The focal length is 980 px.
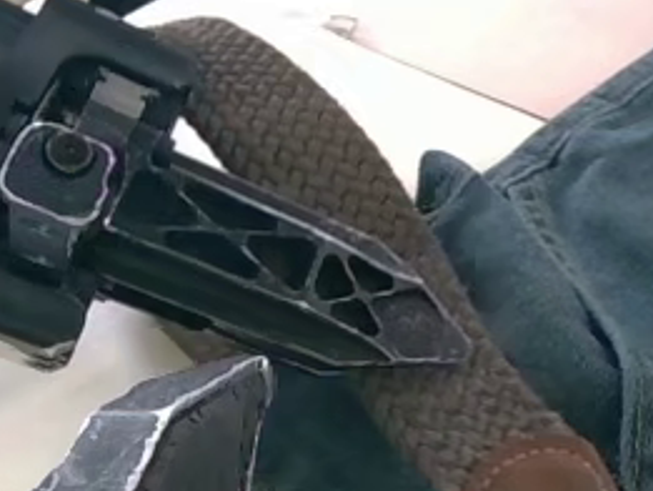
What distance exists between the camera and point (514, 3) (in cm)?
41.3

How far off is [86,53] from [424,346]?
80mm

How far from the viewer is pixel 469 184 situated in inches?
10.39

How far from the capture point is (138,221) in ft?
0.586

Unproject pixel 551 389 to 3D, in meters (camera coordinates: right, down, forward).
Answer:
(0.050, 0.032, 0.215)

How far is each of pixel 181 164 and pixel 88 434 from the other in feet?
0.339

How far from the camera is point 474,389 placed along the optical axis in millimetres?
191

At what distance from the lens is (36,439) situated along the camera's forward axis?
0.255 meters

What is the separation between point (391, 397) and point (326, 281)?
0.086ft

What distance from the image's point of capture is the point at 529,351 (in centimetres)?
22.3

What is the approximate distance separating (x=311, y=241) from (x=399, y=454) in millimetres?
54

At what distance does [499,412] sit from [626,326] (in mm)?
69

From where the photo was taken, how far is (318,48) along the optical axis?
1.309ft

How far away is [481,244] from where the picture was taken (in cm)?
25.0

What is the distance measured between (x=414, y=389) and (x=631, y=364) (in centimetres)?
5.3

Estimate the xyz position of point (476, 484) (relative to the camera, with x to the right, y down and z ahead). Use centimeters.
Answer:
(2.8, 4.5, 18.2)

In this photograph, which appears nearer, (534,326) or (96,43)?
(96,43)

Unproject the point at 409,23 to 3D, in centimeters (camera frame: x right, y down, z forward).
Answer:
(3.5, -9.1, 40.9)

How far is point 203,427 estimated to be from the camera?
87mm
